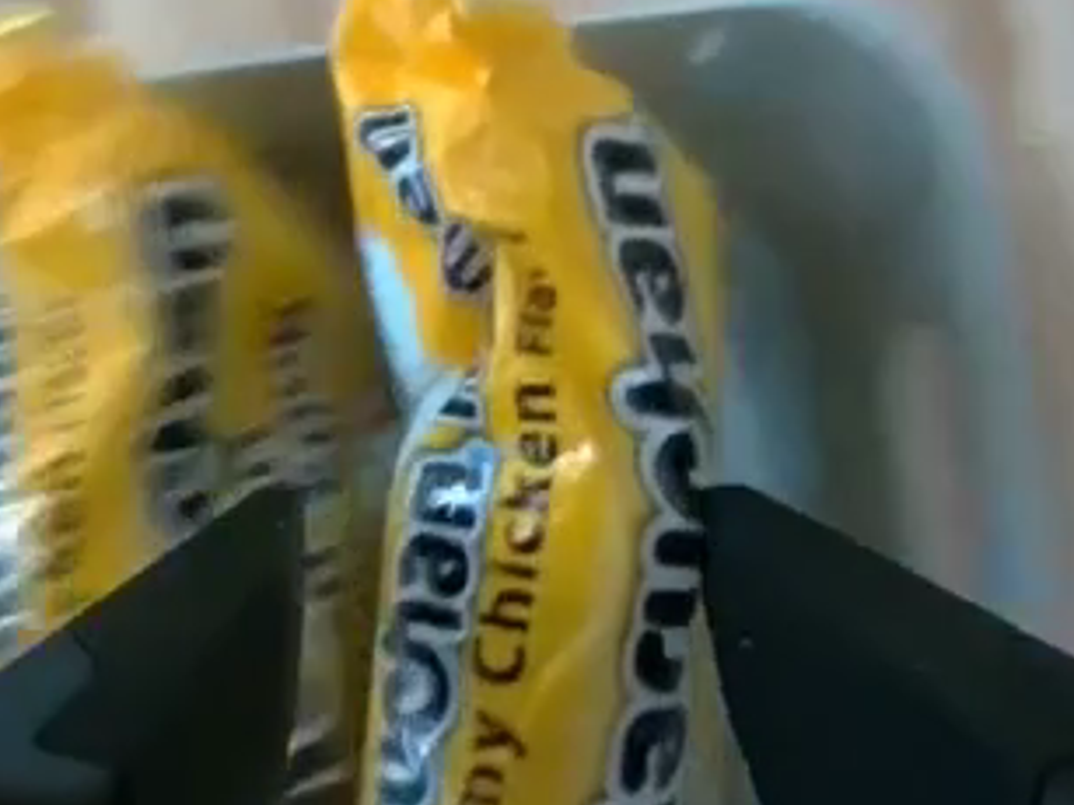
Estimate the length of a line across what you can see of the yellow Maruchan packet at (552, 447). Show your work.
True span ≈ 2.9 cm
Opposite edges: (400, 451), (711, 443)
Span in pixels = √((711 − 400)² + (451 − 443)²) = 311 px
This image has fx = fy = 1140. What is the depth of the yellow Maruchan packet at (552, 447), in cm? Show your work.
Depth = focal length × true span ÷ span in pixels = 1140 × 2.9 ÷ 311 = 10.6 cm
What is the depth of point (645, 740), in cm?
10.0
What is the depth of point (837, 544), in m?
0.092
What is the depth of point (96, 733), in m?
0.060
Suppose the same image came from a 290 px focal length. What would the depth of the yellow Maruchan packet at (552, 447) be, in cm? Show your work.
Depth = focal length × true span ÷ span in pixels = 290 × 2.9 ÷ 311 = 2.7 cm
